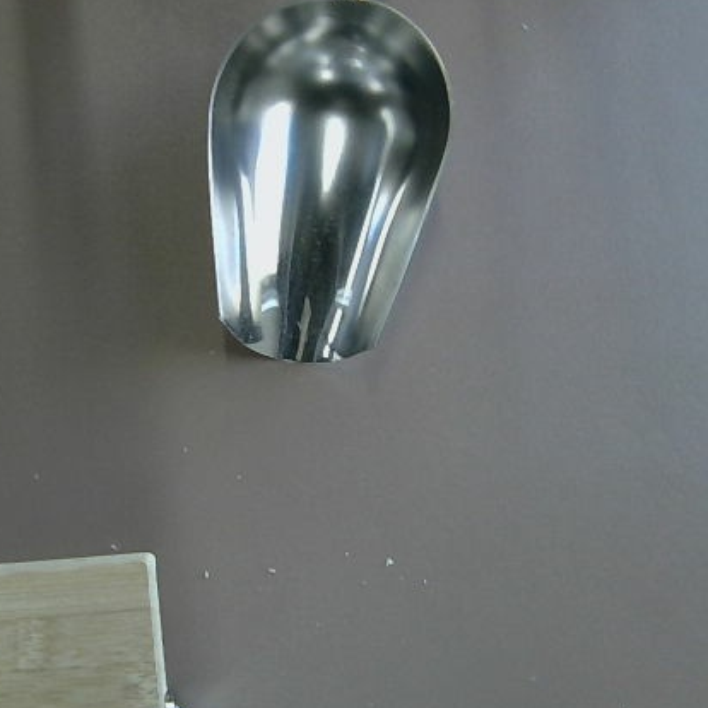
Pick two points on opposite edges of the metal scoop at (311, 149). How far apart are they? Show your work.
Actual span ≈ 9.5 cm
Edges: (209, 149), (445, 149)
Span in the image = 445 − 209 = 236 px
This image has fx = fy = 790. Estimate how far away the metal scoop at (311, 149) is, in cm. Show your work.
Depth = focal length × actual span / span in the image = 790 × 9.5 / 236 = 31.8 cm
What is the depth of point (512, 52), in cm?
35.4
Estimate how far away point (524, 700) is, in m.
0.34
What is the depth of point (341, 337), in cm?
33.4
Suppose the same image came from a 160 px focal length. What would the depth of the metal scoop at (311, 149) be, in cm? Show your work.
Depth = focal length × actual span / span in the image = 160 × 9.5 / 236 = 6.4 cm
